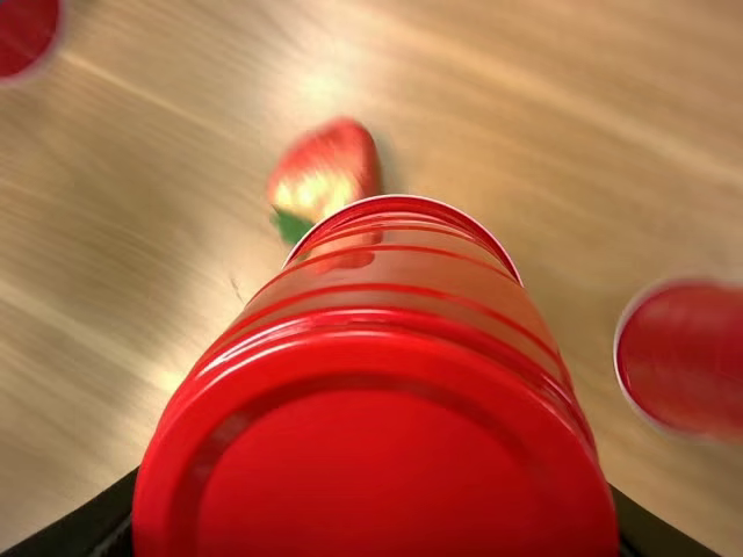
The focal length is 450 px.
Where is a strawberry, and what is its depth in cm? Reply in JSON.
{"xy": [325, 172], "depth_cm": 24.2}
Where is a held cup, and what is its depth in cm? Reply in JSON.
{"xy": [382, 429], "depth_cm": 5.2}
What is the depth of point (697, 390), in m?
0.216
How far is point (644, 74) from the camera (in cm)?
28.0
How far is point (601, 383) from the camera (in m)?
0.273
